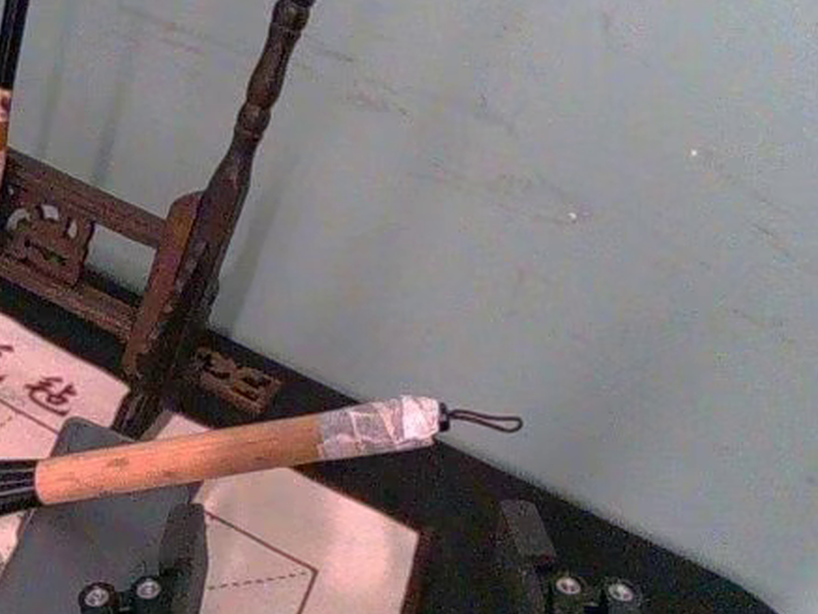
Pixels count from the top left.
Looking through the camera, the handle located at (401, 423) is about 200mm away.
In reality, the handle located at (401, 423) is 13mm wide.
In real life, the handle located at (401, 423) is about 114mm long.
